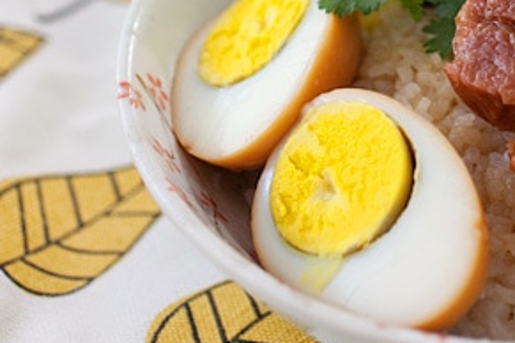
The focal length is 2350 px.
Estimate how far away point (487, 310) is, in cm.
43.6
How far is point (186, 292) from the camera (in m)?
0.48
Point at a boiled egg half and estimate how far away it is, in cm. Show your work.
Location: (372, 213)
Opposite edges: (291, 133), (469, 306)
Span in the image = sqrt((469 - 291)^2 + (306 - 133)^2) = 248 px
True span ≈ 4.6 cm
Distance = focal length * true span / span in the image = 2350 * 4.6 / 248 = 43.6 cm
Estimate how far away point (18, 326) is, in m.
0.47
